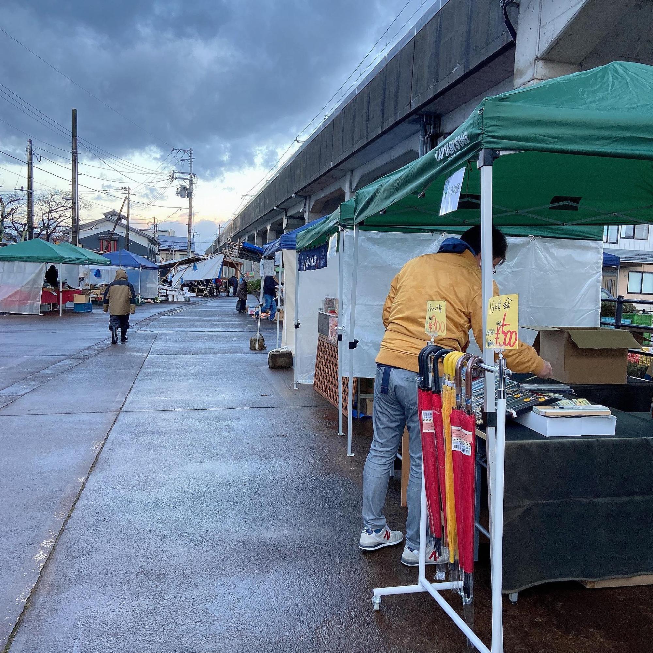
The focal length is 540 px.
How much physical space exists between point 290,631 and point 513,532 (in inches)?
46.8

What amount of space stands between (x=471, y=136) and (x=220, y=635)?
2581 millimetres

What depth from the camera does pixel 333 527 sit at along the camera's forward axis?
3670mm

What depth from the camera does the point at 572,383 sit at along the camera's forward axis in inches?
161

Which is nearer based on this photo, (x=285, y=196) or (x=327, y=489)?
(x=327, y=489)

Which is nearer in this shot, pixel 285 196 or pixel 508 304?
pixel 508 304

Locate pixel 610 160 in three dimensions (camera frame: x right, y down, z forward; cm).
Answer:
(187, -109, 353)

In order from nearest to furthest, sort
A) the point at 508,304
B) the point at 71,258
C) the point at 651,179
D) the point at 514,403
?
1. the point at 508,304
2. the point at 514,403
3. the point at 651,179
4. the point at 71,258

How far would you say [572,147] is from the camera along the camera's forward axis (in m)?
2.45

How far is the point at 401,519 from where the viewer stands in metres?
3.82

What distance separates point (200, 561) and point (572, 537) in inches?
81.9

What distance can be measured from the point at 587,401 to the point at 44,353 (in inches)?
450

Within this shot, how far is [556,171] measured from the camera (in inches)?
150

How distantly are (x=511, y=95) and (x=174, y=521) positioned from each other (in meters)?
3.31

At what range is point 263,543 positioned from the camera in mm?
3443

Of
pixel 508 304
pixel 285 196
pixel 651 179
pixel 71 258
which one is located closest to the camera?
pixel 508 304

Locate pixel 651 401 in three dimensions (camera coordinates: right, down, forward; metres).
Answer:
(2.23, 0.51, 3.69)

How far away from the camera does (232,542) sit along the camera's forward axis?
3436 mm

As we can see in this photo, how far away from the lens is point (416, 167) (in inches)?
130

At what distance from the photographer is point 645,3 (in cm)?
650

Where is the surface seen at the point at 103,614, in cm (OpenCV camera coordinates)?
(-110, 142, 265)

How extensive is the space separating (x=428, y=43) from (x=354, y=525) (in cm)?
942

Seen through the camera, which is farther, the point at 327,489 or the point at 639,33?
the point at 639,33
